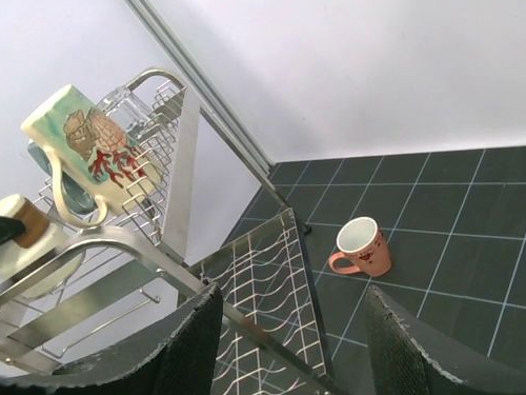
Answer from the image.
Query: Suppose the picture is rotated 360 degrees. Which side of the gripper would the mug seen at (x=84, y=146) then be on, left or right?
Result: Left.
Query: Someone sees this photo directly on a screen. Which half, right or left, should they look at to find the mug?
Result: Left.
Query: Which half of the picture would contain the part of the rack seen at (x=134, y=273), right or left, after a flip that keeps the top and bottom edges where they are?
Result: Right.
